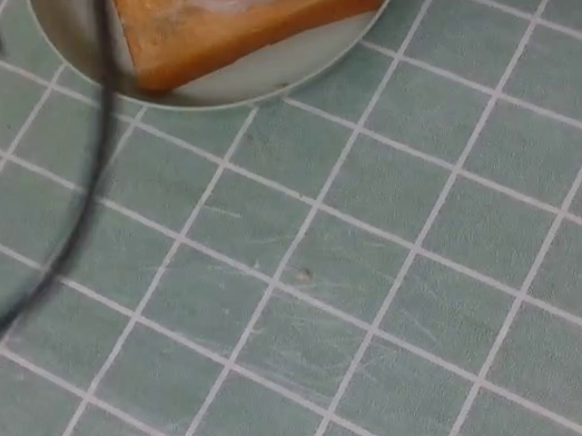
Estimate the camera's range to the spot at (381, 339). Around 41.7 centimetres
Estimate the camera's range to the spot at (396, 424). Around 40.4 centimetres
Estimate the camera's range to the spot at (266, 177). Around 45.3 centimetres
